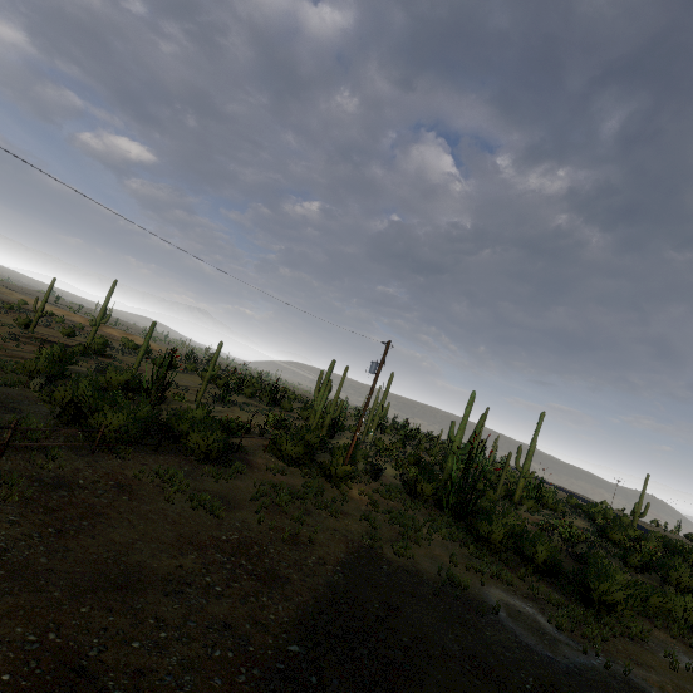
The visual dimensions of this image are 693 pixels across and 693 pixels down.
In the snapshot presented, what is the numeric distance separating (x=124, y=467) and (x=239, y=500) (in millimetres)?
3642

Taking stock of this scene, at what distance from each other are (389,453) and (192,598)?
38687 millimetres

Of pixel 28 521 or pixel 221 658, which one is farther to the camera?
pixel 28 521

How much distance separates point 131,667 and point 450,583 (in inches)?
403

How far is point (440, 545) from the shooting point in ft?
55.4

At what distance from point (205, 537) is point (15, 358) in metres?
27.2

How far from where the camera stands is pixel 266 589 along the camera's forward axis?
8679mm

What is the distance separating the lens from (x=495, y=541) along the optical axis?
1776 cm

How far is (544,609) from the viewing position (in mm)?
13577

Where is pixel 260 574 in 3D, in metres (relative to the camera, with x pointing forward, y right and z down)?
(9.24, -1.95, 5.28)

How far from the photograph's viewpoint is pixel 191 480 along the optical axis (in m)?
13.6

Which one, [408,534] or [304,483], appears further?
[304,483]

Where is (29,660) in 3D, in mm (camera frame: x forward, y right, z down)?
(4964, -3829, 3834)

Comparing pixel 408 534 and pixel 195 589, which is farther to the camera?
pixel 408 534

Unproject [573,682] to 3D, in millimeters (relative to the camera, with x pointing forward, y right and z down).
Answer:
(9196, 5438, 8054)

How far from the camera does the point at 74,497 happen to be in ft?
31.8

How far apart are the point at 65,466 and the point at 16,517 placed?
3321 mm

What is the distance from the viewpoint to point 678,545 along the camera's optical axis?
41521mm

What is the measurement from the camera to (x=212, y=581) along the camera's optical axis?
8186 mm

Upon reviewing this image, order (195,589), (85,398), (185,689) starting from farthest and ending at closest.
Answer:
(85,398) > (195,589) > (185,689)

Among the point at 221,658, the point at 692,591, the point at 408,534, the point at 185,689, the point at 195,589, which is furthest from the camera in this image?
the point at 692,591

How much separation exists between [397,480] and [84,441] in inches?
884

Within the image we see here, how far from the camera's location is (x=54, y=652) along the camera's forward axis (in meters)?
5.21
